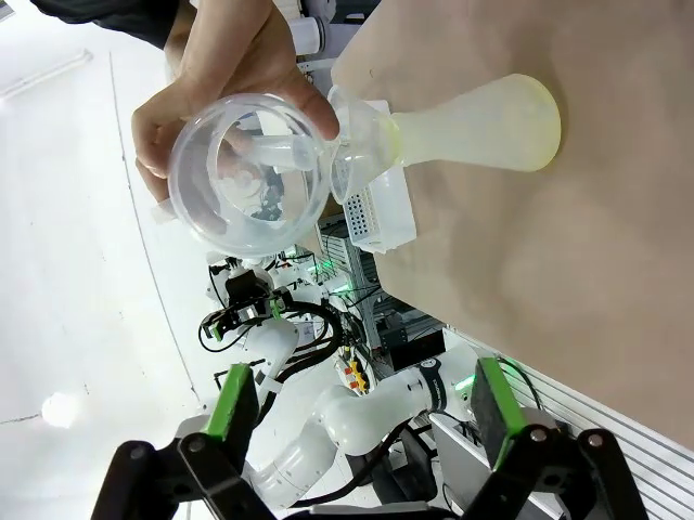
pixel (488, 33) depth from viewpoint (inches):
14.8
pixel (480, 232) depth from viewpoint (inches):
20.9
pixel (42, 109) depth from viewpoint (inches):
130.3
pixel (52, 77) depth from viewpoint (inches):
129.9
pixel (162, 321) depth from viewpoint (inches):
163.2
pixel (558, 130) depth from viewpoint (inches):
12.8
